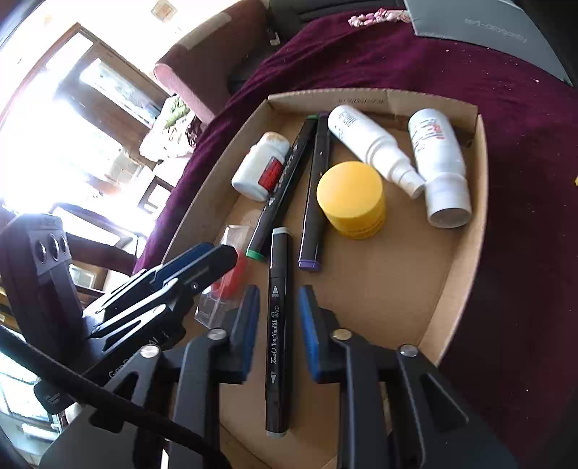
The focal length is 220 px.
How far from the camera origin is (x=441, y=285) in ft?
0.329

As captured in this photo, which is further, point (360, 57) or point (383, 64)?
point (360, 57)

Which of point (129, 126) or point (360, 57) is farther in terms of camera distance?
point (129, 126)

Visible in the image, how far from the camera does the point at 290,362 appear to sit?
0.403 feet

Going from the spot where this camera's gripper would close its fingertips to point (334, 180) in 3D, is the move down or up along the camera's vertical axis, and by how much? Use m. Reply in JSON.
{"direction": "up", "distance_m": 0.069}

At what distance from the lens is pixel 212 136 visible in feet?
0.916

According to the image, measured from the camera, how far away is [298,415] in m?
0.110

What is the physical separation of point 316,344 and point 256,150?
151 millimetres

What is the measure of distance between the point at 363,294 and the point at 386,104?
14.1 centimetres

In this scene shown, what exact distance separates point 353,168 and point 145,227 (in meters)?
1.149

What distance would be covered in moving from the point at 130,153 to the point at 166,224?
114.76 inches

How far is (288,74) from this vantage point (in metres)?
0.247

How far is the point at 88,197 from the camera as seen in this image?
6.487 ft

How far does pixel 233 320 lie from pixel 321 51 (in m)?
0.346

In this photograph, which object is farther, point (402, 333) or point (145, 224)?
point (145, 224)

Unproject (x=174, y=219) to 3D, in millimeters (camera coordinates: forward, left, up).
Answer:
(256, 128, 22)

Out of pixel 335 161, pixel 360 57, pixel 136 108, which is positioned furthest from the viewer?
pixel 136 108

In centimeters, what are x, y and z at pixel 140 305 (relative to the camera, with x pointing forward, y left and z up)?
(9.9, 7.3, -3.7)

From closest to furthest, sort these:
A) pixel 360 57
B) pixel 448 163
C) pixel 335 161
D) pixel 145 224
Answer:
pixel 448 163 → pixel 335 161 → pixel 360 57 → pixel 145 224

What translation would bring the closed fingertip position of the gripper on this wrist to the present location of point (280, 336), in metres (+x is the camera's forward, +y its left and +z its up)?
(-0.006, -0.001, -0.023)

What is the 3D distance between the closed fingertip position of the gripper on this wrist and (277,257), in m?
0.028

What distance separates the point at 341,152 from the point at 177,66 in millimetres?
1150

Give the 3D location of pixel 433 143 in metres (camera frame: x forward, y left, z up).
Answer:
(0.100, -0.093, 0.056)

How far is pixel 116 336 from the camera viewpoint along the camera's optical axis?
79mm

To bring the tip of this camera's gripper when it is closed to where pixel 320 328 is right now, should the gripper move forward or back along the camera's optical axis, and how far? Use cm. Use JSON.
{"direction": "back", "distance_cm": 4.9}

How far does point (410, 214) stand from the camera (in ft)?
0.406

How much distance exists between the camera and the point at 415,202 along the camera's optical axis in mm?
124
